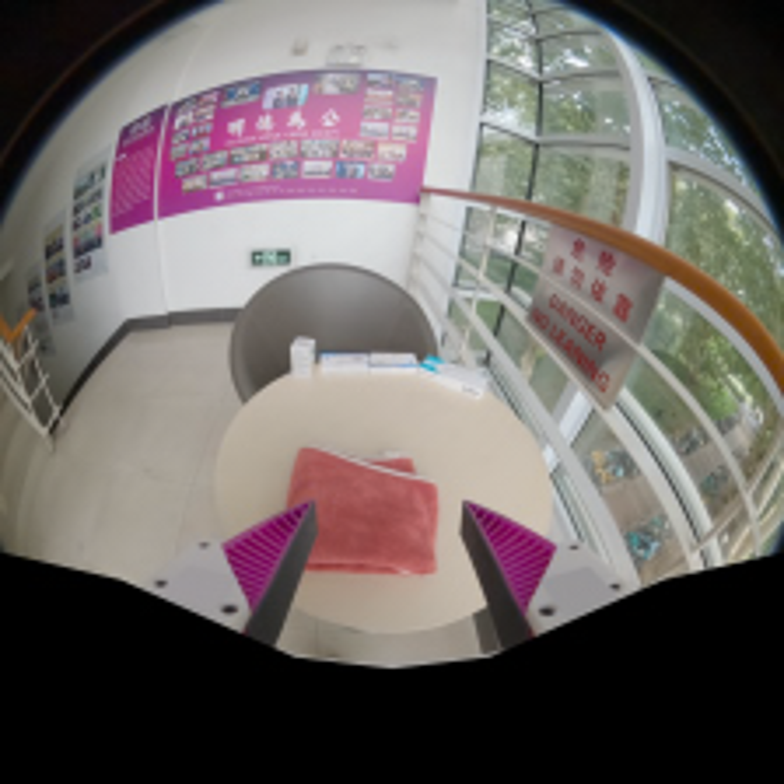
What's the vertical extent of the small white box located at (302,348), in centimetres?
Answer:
6.5 centimeters
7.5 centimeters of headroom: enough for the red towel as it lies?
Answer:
Yes
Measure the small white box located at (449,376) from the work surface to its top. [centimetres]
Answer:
1.6 centimeters
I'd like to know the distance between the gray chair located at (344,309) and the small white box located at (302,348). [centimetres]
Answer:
67.4 centimeters
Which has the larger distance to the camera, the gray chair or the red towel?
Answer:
The gray chair
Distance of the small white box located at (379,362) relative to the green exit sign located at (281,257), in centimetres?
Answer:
195.9 centimeters
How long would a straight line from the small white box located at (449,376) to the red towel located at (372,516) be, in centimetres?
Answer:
40.0 centimeters
